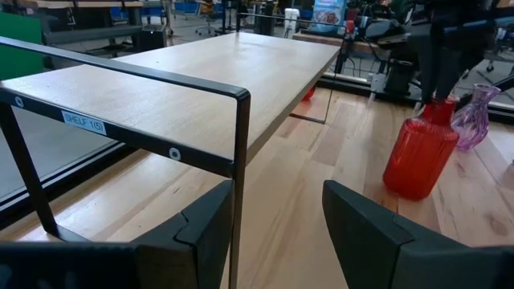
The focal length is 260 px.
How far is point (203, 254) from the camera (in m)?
0.062
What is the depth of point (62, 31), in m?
3.161
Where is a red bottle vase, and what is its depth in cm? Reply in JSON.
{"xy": [427, 140], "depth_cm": 28.8}
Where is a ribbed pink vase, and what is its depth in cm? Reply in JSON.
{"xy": [470, 121], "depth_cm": 44.6}
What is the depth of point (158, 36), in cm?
332.4
